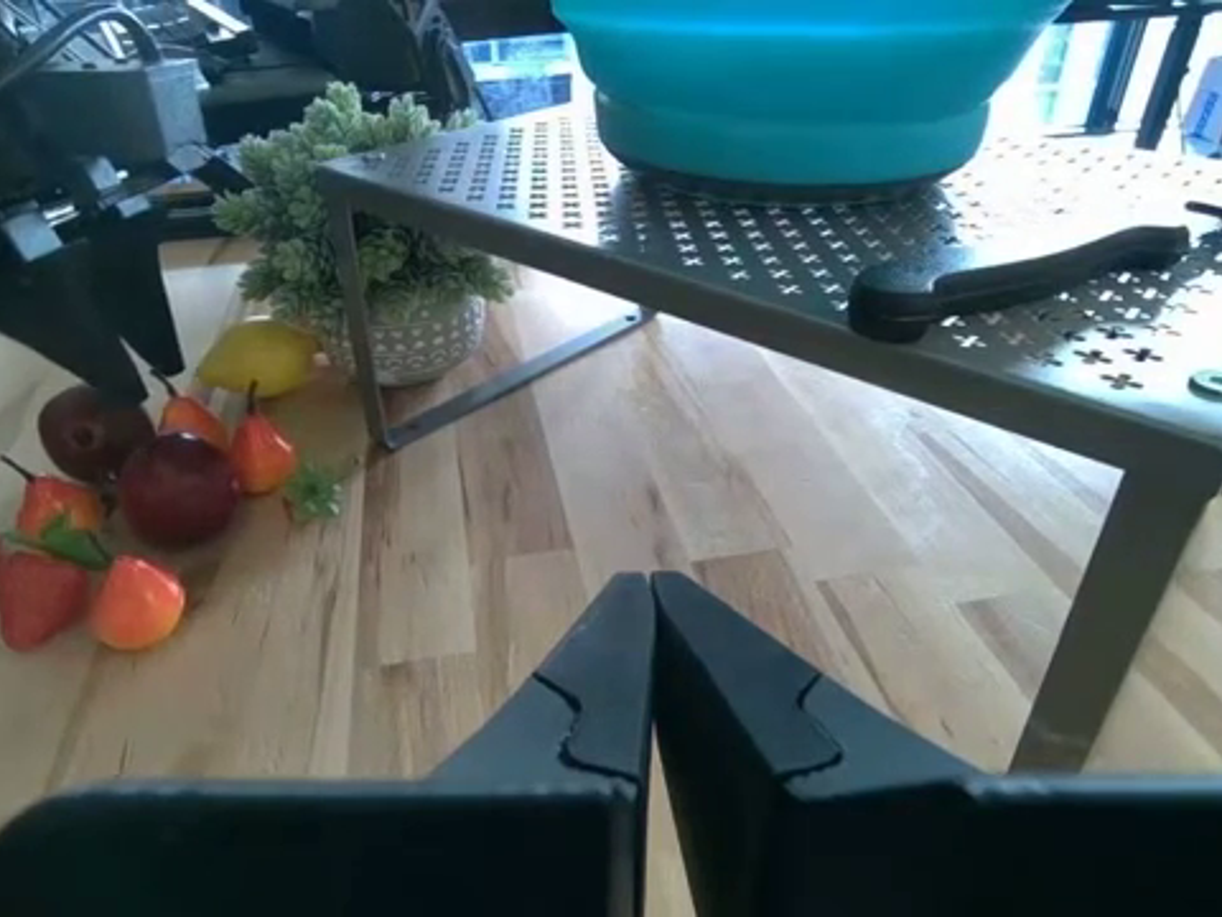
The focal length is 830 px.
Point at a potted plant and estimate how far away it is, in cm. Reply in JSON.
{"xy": [431, 281], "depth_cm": 39.6}
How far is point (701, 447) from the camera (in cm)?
40.1
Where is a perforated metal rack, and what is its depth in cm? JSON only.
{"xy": [1121, 370], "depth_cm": 17.5}
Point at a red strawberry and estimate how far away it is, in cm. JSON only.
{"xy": [42, 584], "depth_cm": 29.7}
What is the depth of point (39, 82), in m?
0.295
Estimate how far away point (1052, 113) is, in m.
3.753
